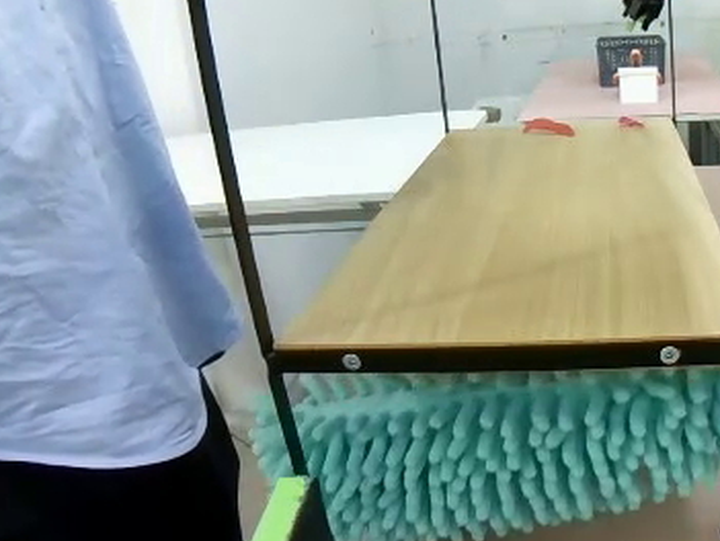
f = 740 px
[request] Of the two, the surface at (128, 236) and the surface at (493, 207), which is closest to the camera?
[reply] The surface at (493, 207)
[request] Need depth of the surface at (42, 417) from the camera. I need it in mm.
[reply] Approx. 481 millimetres
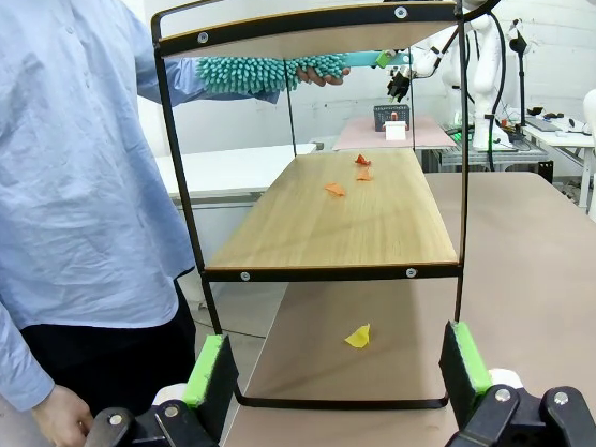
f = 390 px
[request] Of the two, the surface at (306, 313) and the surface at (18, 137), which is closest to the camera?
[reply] The surface at (18, 137)
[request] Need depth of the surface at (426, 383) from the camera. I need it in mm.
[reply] Approx. 361 millimetres
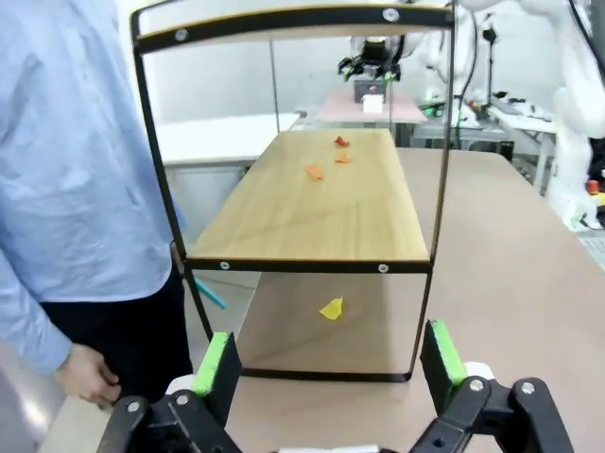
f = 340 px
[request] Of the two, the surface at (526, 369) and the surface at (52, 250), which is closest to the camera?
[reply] The surface at (526, 369)
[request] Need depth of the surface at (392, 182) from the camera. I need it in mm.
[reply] Approx. 376 millimetres
